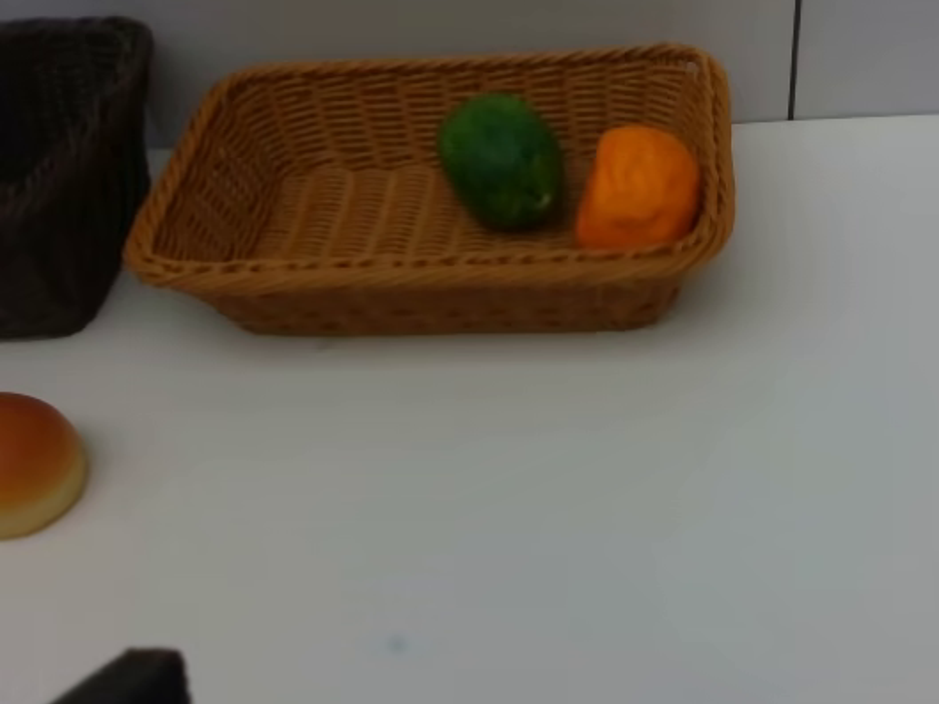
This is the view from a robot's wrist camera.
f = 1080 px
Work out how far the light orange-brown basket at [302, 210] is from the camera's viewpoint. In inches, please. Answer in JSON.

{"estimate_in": 26.2}

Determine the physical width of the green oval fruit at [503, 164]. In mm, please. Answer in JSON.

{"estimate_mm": 64}

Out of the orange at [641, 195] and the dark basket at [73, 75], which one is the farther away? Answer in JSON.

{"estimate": "dark basket"}

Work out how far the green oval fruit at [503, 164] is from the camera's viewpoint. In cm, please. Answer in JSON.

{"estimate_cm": 60.0}

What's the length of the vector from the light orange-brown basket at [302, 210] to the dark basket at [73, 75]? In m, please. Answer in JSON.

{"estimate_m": 0.157}

